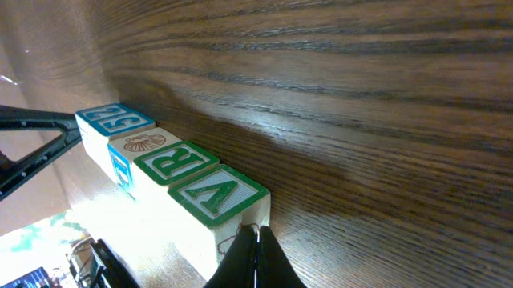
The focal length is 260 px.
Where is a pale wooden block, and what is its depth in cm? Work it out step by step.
Location: (134, 145)
Endpoints: (116, 177), (155, 128)
Apparent size = sqrt((155 - 116)^2 + (177 - 128)^2) = 63 px
Physical size ≈ 3.4 cm
Depth = focal length * physical size / apparent size = 260 * 3.4 / 63 = 14.0 cm
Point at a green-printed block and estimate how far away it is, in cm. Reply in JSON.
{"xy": [216, 195], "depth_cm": 10.0}
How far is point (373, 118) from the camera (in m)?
0.067
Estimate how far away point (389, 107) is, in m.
0.063
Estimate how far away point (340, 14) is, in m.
0.065
